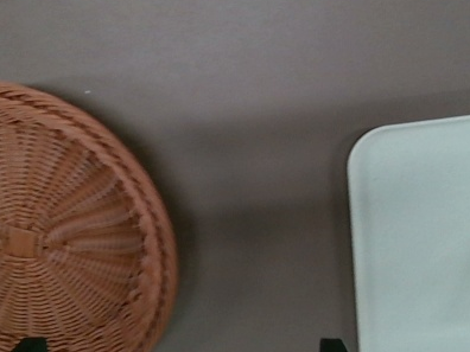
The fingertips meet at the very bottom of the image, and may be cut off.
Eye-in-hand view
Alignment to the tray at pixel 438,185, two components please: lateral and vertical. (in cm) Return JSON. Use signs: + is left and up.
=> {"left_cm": -20.2, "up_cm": 2.3}
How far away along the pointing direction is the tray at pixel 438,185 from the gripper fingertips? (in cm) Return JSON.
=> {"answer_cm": 24.1}
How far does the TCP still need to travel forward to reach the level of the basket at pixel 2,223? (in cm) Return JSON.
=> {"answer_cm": 25.9}
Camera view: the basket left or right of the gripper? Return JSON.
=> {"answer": "left"}
